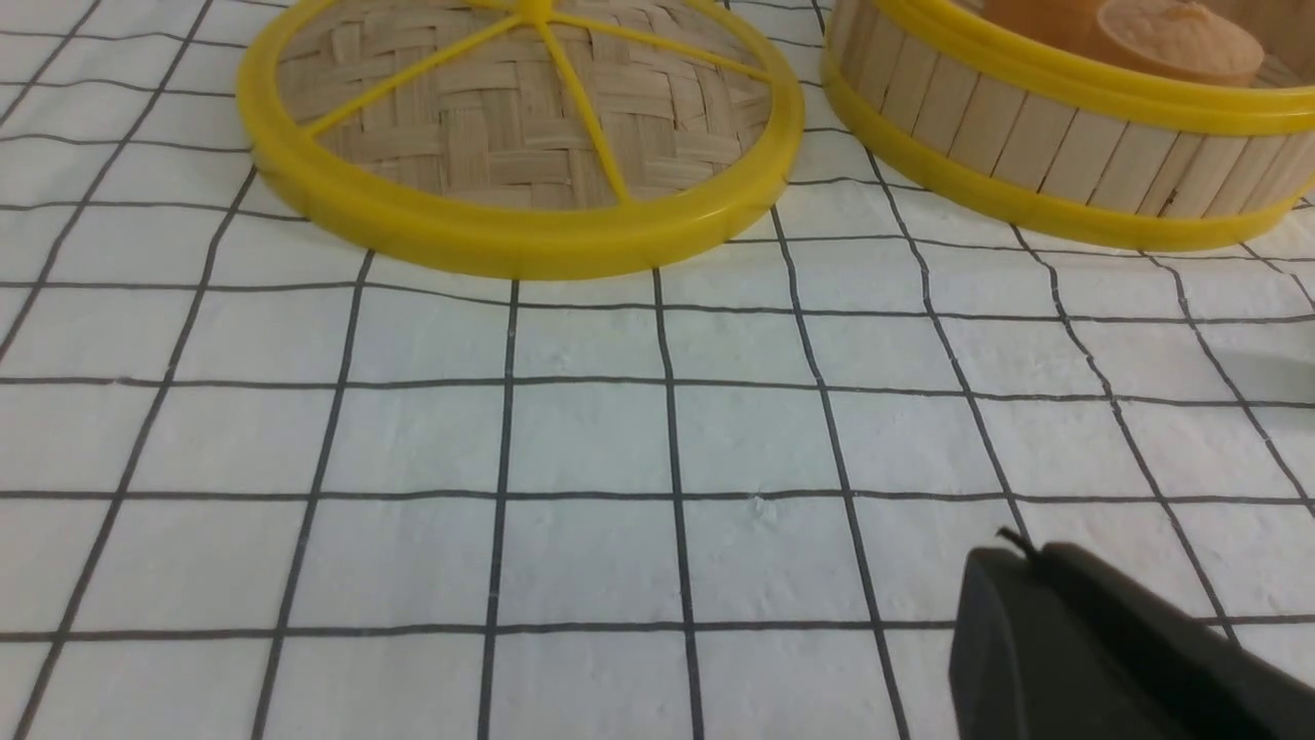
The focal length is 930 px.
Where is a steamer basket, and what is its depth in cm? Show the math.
Position in the image: (531, 140)
Edges: (253, 139), (798, 139)
Apparent span = 798 − 253 = 545 px
Physical span ≈ 20.5 cm
Distance = focal length × physical span ÷ apparent span = 930 × 20.5 ÷ 545 = 35.0 cm
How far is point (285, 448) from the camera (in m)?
0.253
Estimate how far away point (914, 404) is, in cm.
29.5
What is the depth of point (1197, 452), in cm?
29.4
